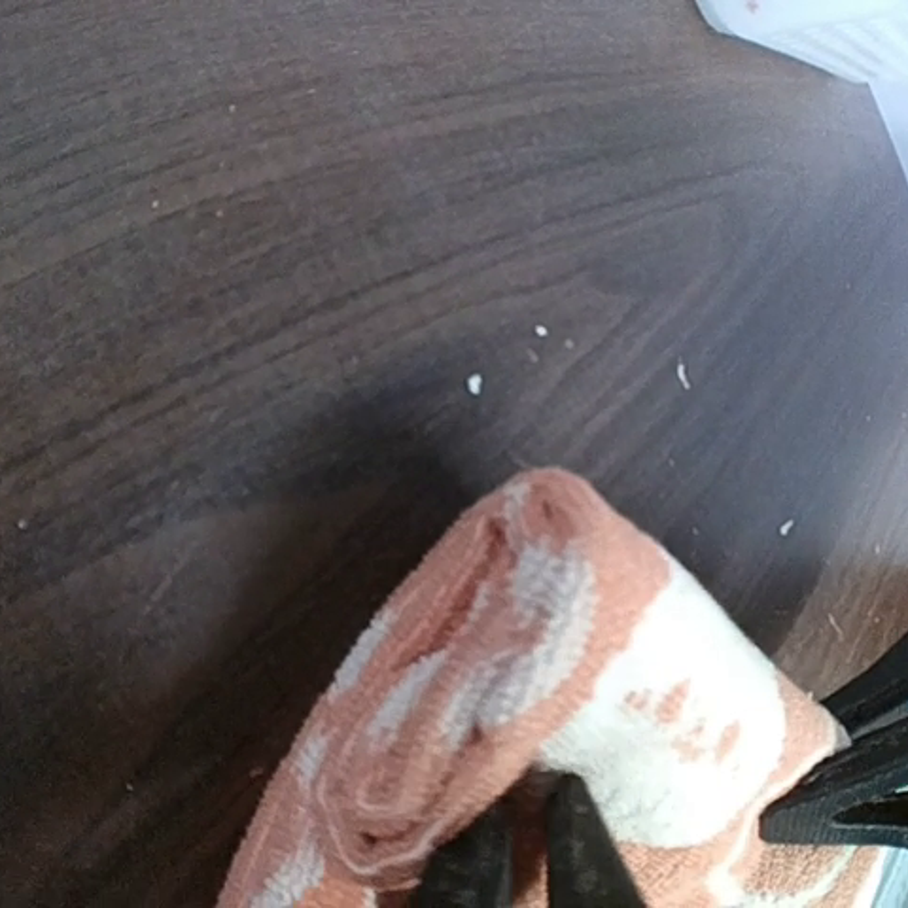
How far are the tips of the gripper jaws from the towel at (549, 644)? 1.4 inches
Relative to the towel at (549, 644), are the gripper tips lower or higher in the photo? lower
